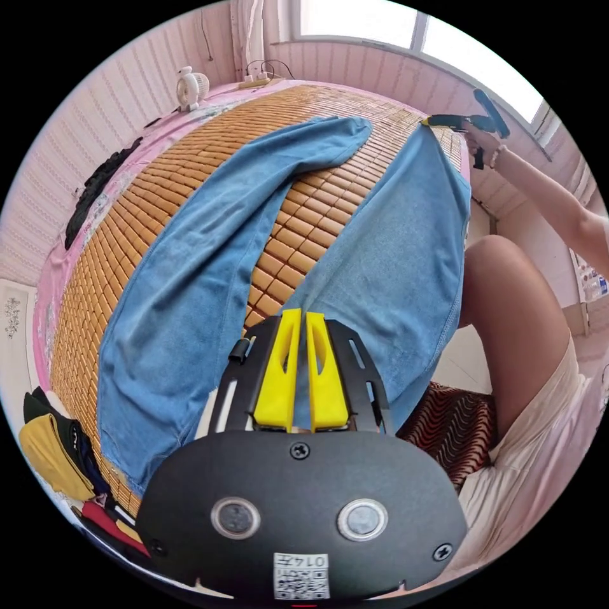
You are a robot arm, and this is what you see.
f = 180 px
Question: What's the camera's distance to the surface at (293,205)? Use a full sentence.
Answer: The photo places the surface at (293,205) at a depth of 263 millimetres.

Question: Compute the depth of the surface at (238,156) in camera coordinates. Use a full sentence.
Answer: The camera's distance to the surface at (238,156) comes out to 283 millimetres.

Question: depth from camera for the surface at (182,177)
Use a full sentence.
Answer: The camera is separated from the surface at (182,177) by 312 millimetres.

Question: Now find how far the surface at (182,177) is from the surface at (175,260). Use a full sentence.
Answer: The real-world distance between the surface at (175,260) and the surface at (182,177) is approximately 266 millimetres.

